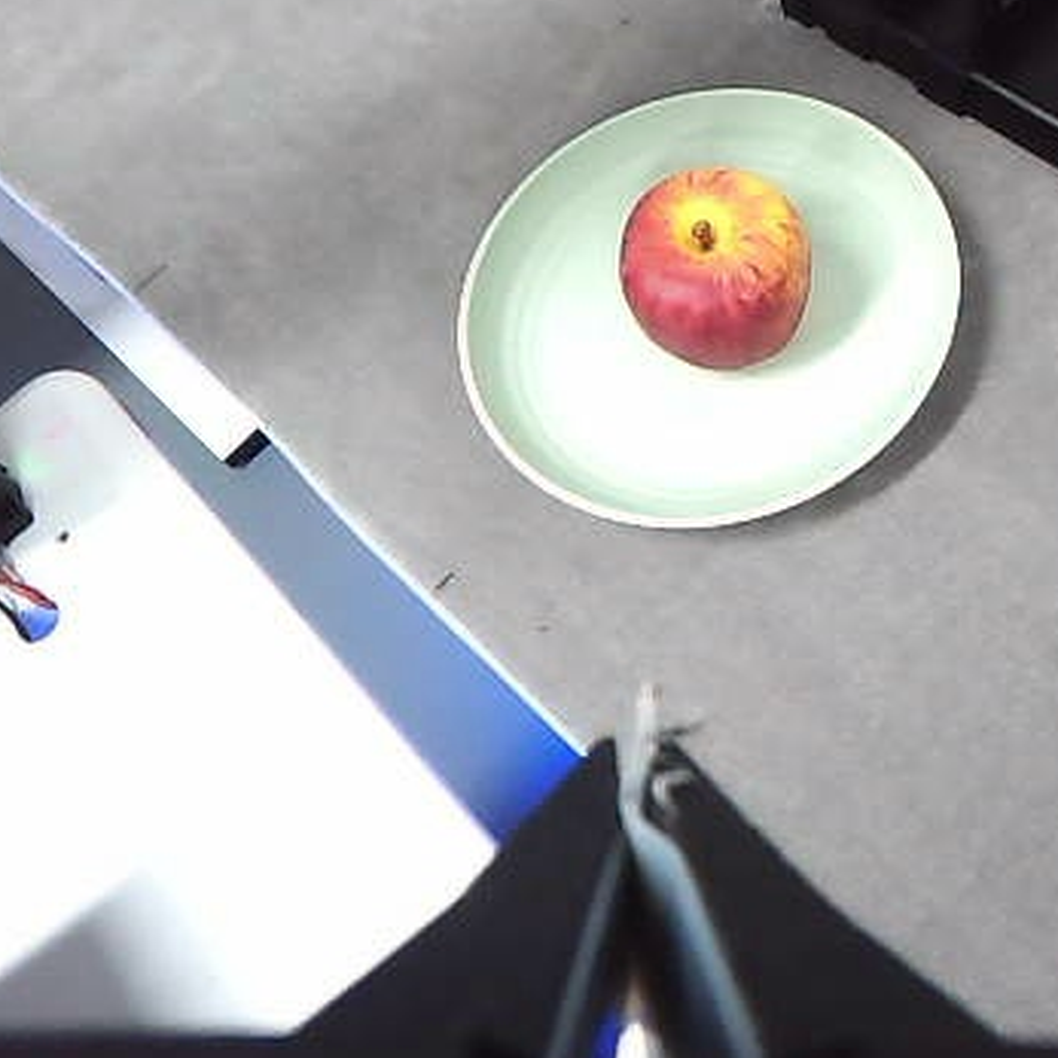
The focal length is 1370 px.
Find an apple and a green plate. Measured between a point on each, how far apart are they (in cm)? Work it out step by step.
Apple: at (714, 239), depth ≈ 50.2 cm
Green plate: at (647, 437), depth ≈ 54.4 cm
Offset across the image ≈ 7.5 cm
Depth offset = 54.4 - 50.2 = 4.2 cm
Straight-line distance = √(offset across the image² + depth offset²) = √(7.5² + 4.2²) = 8.6 cm
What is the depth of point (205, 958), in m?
0.497
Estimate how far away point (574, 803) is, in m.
0.112
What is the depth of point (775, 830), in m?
0.476
